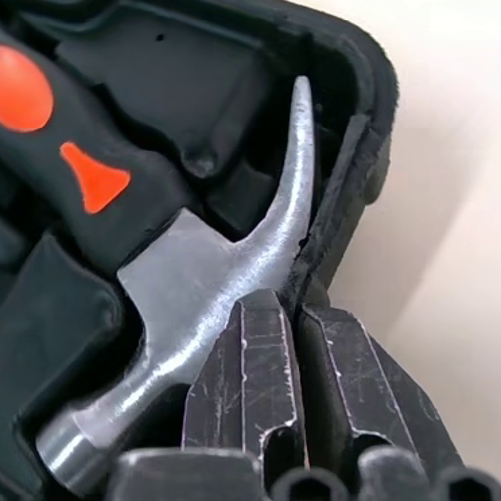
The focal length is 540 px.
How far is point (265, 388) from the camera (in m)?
0.067
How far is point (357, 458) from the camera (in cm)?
6.1
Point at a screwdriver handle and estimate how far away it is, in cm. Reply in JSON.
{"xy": [115, 193], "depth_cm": 12.9}
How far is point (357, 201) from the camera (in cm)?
11.2
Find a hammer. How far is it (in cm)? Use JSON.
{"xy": [186, 280], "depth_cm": 11.1}
